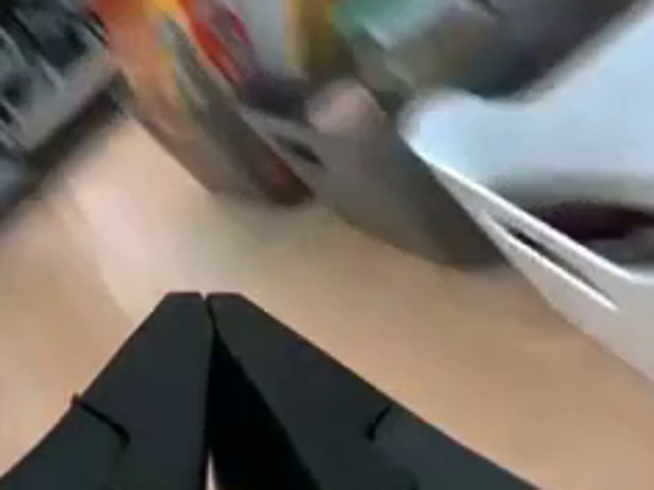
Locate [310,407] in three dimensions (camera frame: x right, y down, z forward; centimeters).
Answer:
(-0.2, 1.3, 7.6)

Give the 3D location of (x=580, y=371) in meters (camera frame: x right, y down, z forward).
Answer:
(0.068, 0.034, 0.277)

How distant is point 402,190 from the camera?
1.146ft

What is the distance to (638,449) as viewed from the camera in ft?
0.833

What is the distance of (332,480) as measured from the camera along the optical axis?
65 mm

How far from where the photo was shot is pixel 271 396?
0.078 m

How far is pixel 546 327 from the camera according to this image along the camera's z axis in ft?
0.962

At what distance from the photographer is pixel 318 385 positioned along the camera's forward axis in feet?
0.266

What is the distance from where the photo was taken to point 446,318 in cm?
31.5

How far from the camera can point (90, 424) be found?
70mm

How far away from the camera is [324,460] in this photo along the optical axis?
2.66 inches

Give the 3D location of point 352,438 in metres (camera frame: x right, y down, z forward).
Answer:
(0.001, 0.014, 0.071)
